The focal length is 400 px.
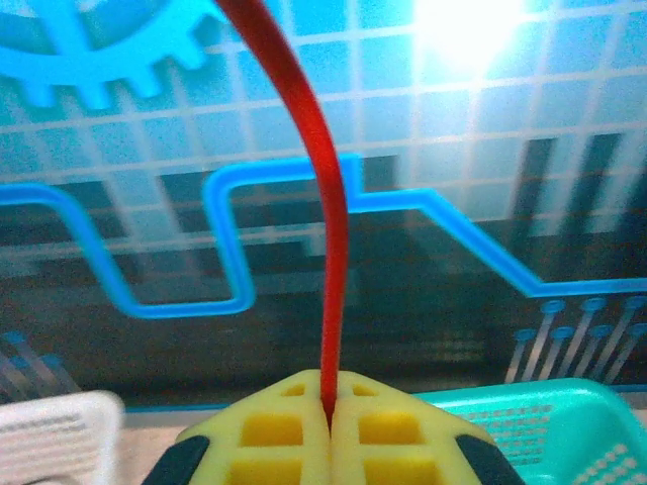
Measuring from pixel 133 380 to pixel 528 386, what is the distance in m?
0.408

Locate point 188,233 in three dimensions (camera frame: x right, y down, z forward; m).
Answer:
(-0.111, -0.010, 0.320)

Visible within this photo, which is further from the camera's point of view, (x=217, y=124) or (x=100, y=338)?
(x=100, y=338)

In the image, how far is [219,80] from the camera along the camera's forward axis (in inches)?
9.70

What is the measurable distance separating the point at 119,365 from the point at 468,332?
37.2 cm

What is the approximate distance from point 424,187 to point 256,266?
0.153m

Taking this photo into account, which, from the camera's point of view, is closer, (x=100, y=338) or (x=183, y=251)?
(x=183, y=251)

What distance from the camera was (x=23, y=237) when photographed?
324mm

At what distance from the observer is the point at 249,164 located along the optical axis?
28.2cm

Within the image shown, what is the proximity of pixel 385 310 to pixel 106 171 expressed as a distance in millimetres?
260

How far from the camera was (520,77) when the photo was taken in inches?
9.51

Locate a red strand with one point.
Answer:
[334, 254]

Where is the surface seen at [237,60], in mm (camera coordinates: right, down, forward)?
(-53, -113, 239)

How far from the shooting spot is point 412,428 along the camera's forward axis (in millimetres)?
70

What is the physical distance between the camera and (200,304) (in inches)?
14.58

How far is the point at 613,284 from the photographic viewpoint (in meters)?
0.348

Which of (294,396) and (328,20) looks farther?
(328,20)

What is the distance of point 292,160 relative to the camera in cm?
28.0
